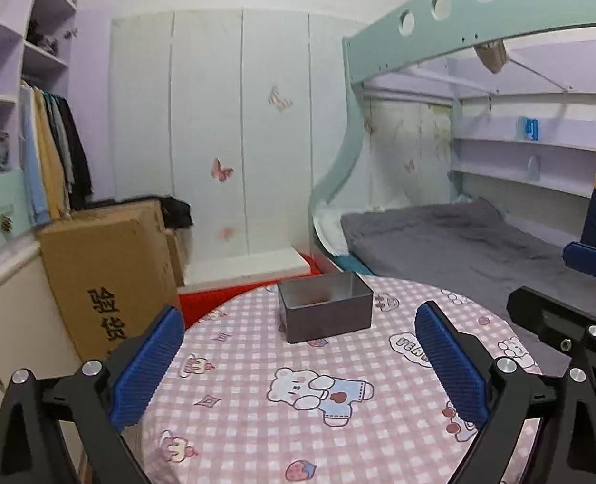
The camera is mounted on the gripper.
**Question:** which is deeper the surface at column 123, row 41 or the surface at column 382, row 370
Answer in JSON.
**Answer:** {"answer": "surface at column 123, row 41"}

**Question:** What's the distance from my viewpoint to the surface at column 497, row 209, in centimeters? Round it. Answer in JSON.
**Answer:** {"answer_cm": 165}

**Question:** By what amount is the surface at column 379, row 63 deeper than the surface at column 387, row 465, in centimeters? Round it. Answer in JSON.
**Answer:** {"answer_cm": 97}

**Question:** How much distance separates the camera from the surface at column 270, row 281, in centimeters? Round it. Answer in JSON.
**Answer:** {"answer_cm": 144}

**Question:** From the viewpoint of this shot, is the surface at column 187, row 303 under 60cm away? Answer in JSON.
**Answer:** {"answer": false}

